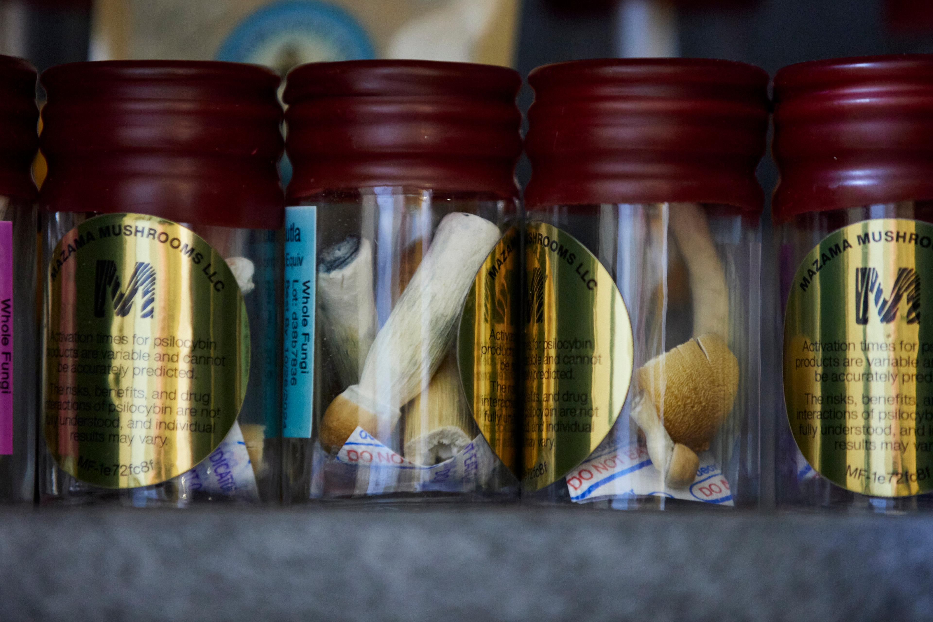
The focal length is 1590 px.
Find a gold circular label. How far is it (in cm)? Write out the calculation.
Location: (141, 350)
Endpoints: (135, 486), (145, 215)
Size in the image = √((145 - 135)² + (486 - 215)²) = 271 px
Real size ≈ 4.7 cm
Distance = focal length × real size / size in the image = 1590 × 4.7 / 271 = 27.6 cm
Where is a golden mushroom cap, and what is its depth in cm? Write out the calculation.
Location: (692, 389)
Endpoints: (683, 443), (703, 335)
Size in the image = √((703 - 683)² + (443 - 335)²) = 110 px
Real size ≈ 1.9 cm
Distance = focal length × real size / size in the image = 1590 × 1.9 / 110 = 27.5 cm
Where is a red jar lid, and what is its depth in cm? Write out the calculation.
Location: (647, 132)
Endpoints: (527, 135), (766, 128)
Size in the image = √((766 - 527)² + (135 - 128)²) = 239 px
Real size ≈ 4.2 cm
Distance = focal length × real size / size in the image = 1590 × 4.2 / 239 = 27.9 cm
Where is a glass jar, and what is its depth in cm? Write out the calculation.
Location: (642, 282)
Endpoints: (638, 506), (649, 63)
Size in the image = √((649 - 638)² + (506 - 63)²) = 443 px
Real size ≈ 7.9 cm
Distance = focal length × real size / size in the image = 1590 × 7.9 / 443 = 28.4 cm
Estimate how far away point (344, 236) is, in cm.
28.9
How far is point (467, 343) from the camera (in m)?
0.284
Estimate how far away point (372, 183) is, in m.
0.286
